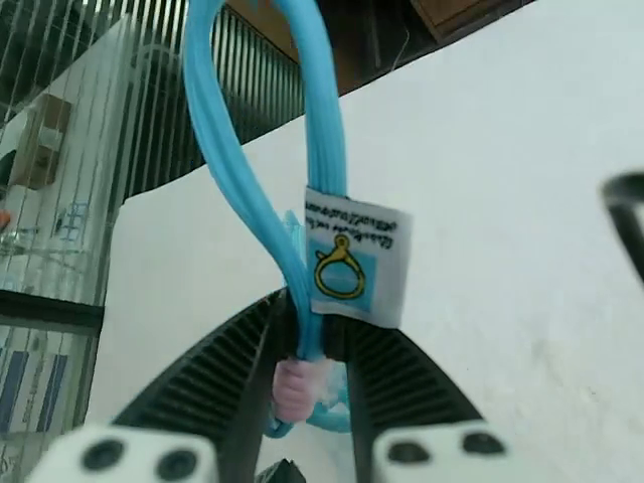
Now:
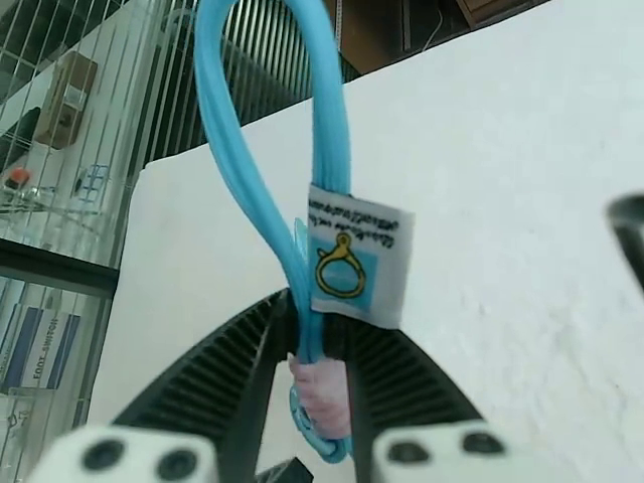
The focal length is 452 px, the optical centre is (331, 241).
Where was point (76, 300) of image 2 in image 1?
[63, 340]
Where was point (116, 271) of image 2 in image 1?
[101, 308]
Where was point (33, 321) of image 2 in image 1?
[19, 365]
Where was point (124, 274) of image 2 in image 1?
[109, 311]
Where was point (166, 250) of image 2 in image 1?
[150, 283]
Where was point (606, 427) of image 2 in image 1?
[586, 430]
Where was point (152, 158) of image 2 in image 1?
[131, 194]
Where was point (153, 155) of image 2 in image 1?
[132, 190]
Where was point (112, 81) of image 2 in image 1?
[86, 119]
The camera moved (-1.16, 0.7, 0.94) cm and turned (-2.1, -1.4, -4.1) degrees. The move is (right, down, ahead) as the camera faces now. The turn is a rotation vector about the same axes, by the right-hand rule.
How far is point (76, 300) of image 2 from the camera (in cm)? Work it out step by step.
Same point in image 1: (63, 340)
Lens distortion: small
Without the rotation = (63, 340) rotated by (2.1, 1.4, 4.1) degrees = (74, 303)
Parallax in y = 303 − 300 = 3 px, too small to triangulate
Estimated depth ≈ 82.8 cm
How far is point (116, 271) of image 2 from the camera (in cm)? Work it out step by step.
Same point in image 1: (101, 308)
Lens distortion: small
Without the rotation = (101, 308) rotated by (2.1, 1.4, 4.1) degrees = (112, 275)
Parallax in x = 112 − 116 = -4 px, too small to triangulate
Estimated depth ≈ 83.3 cm
